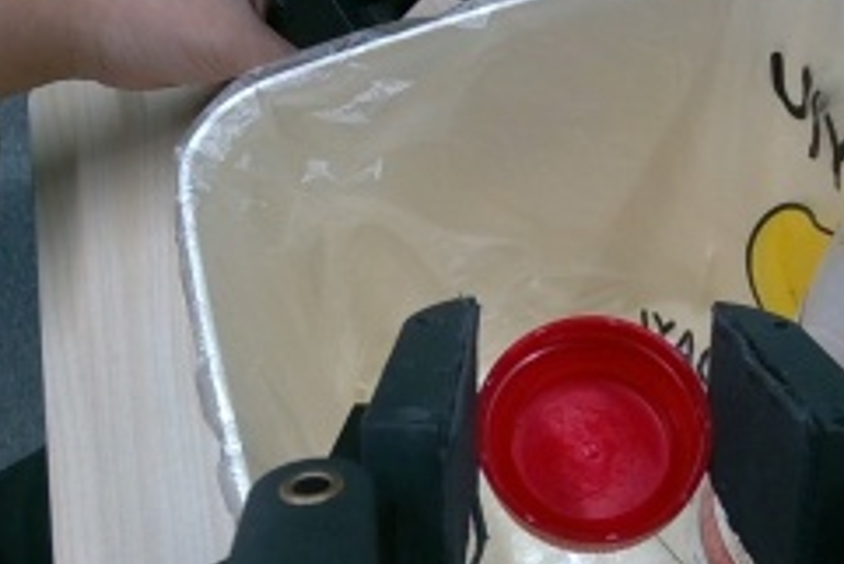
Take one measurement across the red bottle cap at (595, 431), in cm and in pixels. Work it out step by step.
Actual size ≈ 3.0 cm
Endpoints: (595, 317), (595, 551)
Size in the image = 551 − 317 = 234 px
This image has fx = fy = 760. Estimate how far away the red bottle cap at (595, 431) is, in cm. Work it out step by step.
Distance from the camera = focal length × actual size / size in the image = 760 × 3.0 / 234 = 9.7 cm
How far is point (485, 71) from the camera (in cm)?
18.1
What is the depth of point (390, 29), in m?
0.167
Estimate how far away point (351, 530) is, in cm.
6.3
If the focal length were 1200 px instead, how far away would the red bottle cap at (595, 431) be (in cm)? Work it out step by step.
Distance from the camera = focal length × actual size / size in the image = 1200 × 3.0 / 234 = 15.4 cm
